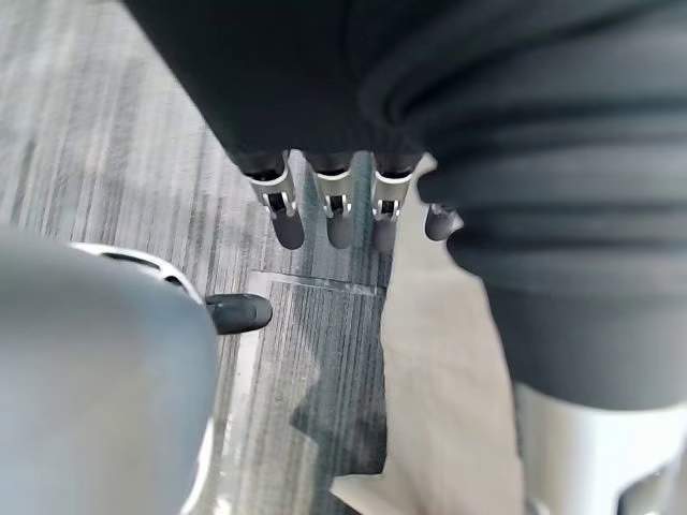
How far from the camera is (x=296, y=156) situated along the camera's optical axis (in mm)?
601

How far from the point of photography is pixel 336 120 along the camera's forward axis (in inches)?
3.14

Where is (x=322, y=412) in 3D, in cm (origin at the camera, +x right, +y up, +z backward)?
(-5.1, -25.4, -57.2)

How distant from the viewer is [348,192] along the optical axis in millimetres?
159

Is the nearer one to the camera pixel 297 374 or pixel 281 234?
pixel 281 234

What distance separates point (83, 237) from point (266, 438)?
423 mm

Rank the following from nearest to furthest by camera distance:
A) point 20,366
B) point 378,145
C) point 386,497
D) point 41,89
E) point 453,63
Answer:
point 453,63 → point 378,145 → point 20,366 → point 386,497 → point 41,89

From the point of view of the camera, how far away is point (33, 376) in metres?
0.122

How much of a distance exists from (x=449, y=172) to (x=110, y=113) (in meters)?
0.637

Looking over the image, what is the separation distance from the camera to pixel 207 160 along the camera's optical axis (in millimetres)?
549

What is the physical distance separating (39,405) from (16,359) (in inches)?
0.73

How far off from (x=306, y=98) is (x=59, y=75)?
0.655 m

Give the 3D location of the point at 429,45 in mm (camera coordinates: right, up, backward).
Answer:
(12, 35, -51)

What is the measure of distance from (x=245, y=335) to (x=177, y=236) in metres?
0.194

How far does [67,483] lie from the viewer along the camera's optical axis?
124 mm

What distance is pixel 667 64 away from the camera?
4.2cm

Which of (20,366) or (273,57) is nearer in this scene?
(273,57)

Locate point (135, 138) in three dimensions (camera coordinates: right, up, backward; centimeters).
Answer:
(-34.1, 20.3, -51.9)

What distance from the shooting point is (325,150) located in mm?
94

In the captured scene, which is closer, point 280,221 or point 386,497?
point 280,221

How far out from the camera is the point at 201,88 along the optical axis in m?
0.072

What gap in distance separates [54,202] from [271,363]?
0.402 metres

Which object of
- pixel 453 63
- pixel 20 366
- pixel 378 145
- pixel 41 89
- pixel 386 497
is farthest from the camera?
pixel 41 89
